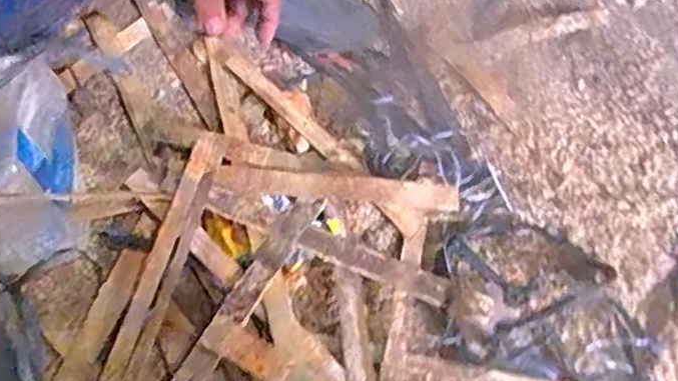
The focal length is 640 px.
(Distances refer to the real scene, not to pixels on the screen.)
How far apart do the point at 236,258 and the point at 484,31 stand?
488 mm

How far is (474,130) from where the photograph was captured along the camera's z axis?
2.793 ft

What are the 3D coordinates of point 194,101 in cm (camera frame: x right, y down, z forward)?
(-18.5, -11.4, 82.3)

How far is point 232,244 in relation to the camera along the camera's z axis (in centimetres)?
72.4

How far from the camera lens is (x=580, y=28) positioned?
925mm

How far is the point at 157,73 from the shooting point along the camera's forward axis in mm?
839

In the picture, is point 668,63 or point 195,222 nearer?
point 195,222

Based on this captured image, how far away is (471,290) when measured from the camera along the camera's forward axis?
0.739 m

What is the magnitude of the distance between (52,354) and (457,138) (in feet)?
1.796

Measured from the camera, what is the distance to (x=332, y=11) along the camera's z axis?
0.908 metres

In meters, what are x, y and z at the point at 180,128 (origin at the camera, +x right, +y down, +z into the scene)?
(-0.195, -0.076, 0.792)

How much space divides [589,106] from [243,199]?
0.495 m

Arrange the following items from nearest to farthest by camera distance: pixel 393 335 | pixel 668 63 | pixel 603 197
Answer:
1. pixel 393 335
2. pixel 603 197
3. pixel 668 63

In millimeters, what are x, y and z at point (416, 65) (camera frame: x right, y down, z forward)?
(105, -171, 886)

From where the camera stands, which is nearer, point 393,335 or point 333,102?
point 393,335

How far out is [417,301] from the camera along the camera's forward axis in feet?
2.384

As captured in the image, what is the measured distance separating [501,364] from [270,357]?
256 mm

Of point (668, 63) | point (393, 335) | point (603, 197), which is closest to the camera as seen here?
point (393, 335)

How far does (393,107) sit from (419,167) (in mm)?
96

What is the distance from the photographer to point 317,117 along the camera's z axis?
0.827 m

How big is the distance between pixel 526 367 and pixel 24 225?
0.562 m

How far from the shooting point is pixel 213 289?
696 mm

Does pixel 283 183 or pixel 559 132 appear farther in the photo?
pixel 559 132
